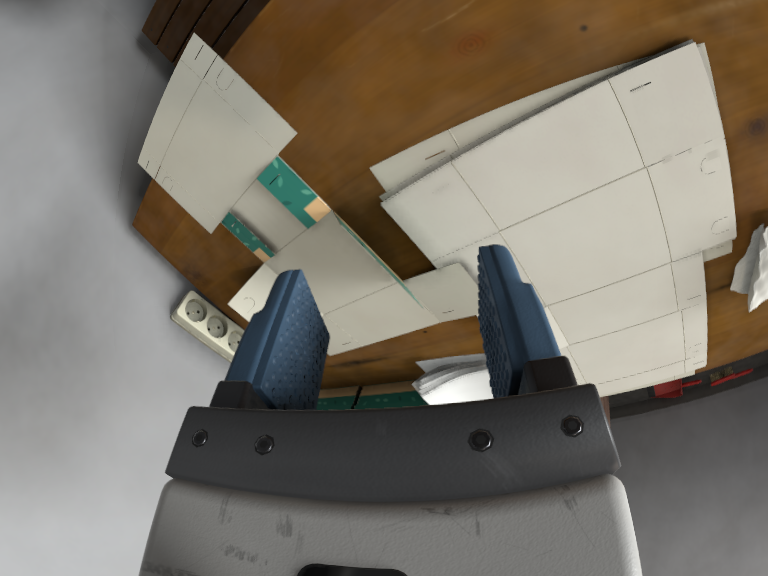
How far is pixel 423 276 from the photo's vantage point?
13.58 inches

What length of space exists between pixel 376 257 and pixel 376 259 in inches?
0.94

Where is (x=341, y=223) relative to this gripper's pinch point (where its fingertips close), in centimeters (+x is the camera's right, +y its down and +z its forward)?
(-3.8, -5.4, 13.8)

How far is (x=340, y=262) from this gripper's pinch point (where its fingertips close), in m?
0.24

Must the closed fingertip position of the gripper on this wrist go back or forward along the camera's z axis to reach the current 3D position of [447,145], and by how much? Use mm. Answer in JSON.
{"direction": "forward", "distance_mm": 113}

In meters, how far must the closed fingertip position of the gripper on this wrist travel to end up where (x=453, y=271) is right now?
0.20

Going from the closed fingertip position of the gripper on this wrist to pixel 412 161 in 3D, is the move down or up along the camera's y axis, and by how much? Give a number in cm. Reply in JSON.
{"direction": "up", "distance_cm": 10.4}

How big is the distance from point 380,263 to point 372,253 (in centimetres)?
2.1

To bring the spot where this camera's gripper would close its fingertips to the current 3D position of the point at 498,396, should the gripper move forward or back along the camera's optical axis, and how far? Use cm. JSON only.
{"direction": "back", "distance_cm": 3.6}

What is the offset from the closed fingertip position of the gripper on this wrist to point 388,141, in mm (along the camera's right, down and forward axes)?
(-1, -118, 124)

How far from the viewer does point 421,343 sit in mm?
437

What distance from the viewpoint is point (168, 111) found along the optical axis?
27.6 cm

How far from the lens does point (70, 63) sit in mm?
386

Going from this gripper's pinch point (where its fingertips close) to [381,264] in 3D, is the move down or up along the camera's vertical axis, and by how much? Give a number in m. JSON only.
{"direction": "up", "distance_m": 0.023}

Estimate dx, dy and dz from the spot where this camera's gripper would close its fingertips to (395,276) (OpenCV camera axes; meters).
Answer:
(0.006, -0.014, 0.191)

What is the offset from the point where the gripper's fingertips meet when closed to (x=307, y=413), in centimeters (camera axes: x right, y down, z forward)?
(-2.1, 2.3, -6.3)

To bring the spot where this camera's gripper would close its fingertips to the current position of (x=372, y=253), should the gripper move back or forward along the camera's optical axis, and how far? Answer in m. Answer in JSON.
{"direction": "forward", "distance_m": 0.170}

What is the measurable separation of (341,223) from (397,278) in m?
0.08

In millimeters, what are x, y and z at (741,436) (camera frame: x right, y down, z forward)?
(1918, 797, 1008)

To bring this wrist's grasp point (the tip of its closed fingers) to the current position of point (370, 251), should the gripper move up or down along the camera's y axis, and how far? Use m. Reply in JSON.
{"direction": "up", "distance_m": 0.035}
